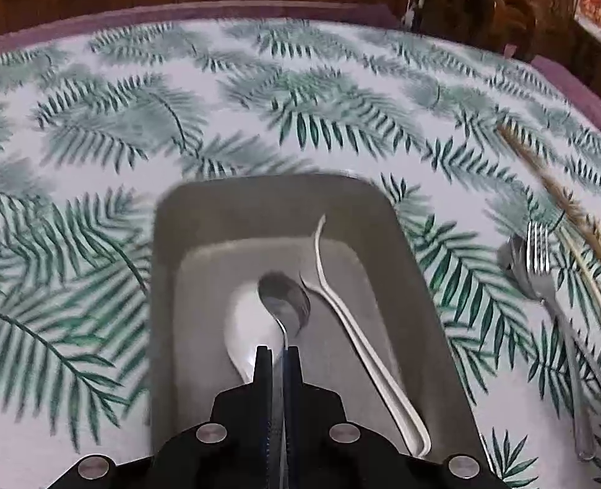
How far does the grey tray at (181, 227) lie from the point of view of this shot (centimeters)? Around 20.3 cm
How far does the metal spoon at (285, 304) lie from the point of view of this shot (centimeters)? Around 20.9 cm
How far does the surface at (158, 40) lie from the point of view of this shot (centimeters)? Around 46.2 cm
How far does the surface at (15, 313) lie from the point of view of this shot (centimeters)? Around 18.4 cm
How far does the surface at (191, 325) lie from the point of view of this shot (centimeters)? Around 19.5 cm
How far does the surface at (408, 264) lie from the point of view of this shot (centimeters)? Around 18.3 cm
